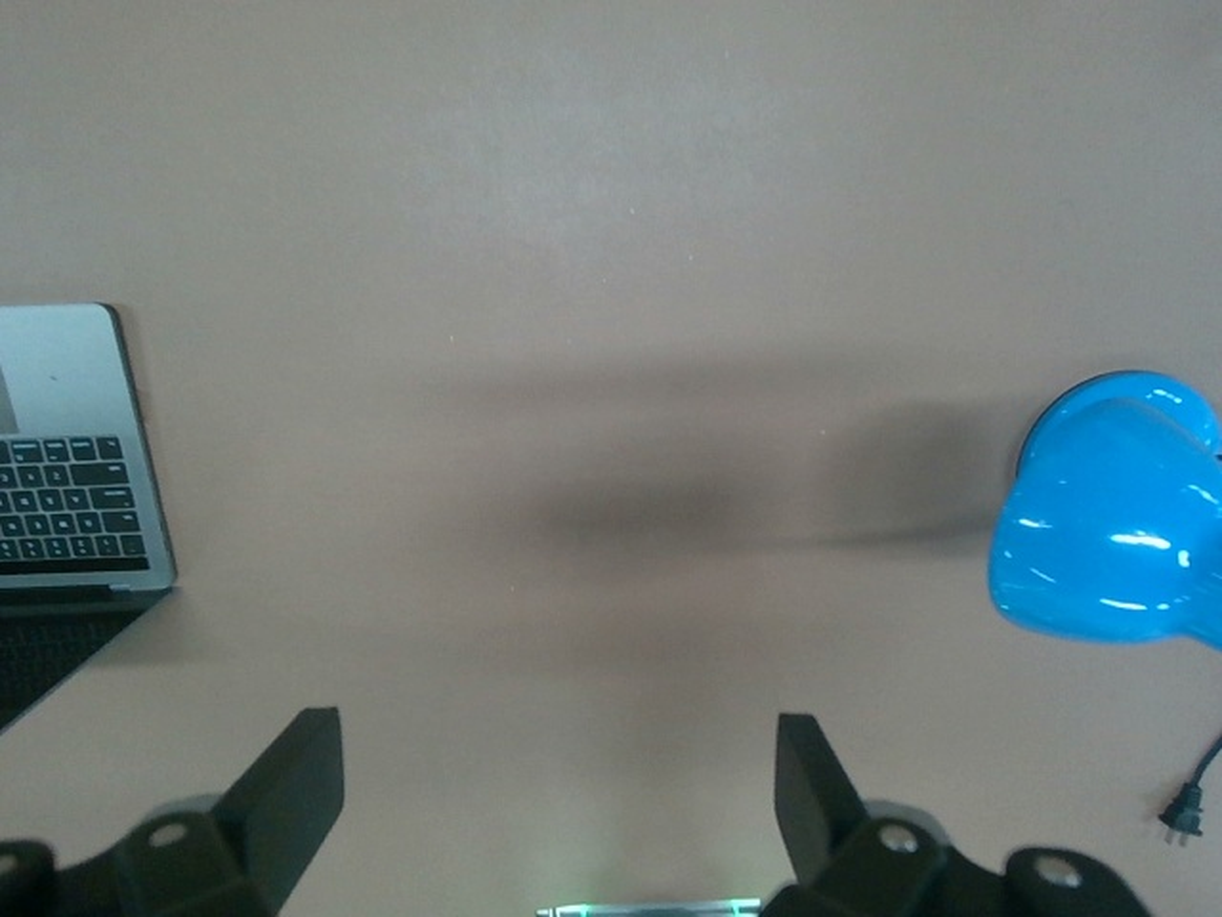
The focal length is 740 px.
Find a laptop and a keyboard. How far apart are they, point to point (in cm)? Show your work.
Laptop: at (86, 562), depth ≈ 54.7 cm
Keyboard: at (69, 520), depth ≈ 53.7 cm
Gap in the image plane ≈ 3.3 cm
Depth gap = 54.7 - 53.7 = 1.0 cm
Total distance = √(gap in the image plane² + depth gap²) = √(3.3² + 1.0²) = 3.4 cm
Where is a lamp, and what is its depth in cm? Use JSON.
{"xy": [1110, 526], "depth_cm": 29.4}
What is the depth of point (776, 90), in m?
0.465
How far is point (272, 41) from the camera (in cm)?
45.6
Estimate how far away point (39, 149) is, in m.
0.474
